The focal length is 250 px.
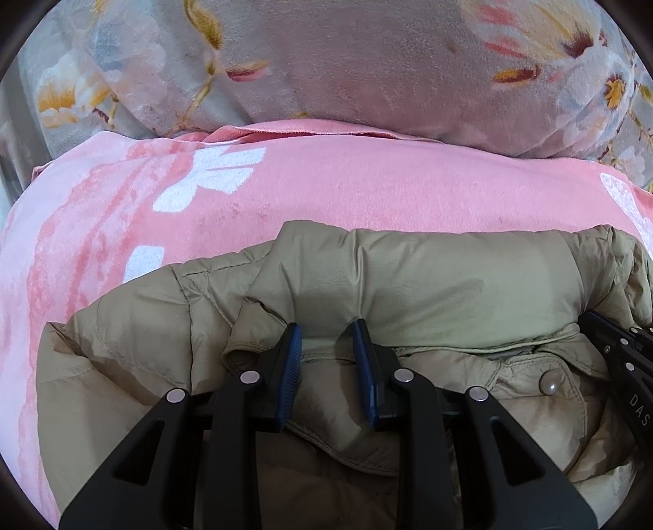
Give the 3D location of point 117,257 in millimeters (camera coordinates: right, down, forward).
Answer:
(-172, -5, 154)

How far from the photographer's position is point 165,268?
12.0 centimetres

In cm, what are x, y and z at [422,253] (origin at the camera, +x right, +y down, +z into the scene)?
(4.3, -0.5, 10.7)

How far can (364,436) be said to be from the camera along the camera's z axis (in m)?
0.075

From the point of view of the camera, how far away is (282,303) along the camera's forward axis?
11.3 cm

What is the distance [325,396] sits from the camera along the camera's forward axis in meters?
0.088

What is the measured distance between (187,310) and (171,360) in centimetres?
2.6

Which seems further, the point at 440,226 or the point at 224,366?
the point at 440,226

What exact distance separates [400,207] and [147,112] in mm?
321

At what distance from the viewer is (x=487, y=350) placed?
0.094 meters

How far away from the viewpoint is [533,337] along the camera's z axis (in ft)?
0.285

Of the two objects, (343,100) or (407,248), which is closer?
(407,248)

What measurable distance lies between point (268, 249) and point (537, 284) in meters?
0.141

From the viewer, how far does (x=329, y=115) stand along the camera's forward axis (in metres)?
0.239

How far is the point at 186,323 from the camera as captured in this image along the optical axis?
10.5cm

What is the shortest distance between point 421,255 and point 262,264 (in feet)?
0.252

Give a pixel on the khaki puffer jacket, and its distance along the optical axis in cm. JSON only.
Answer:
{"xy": [408, 294], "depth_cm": 10.4}

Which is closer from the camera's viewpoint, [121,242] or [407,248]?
[407,248]
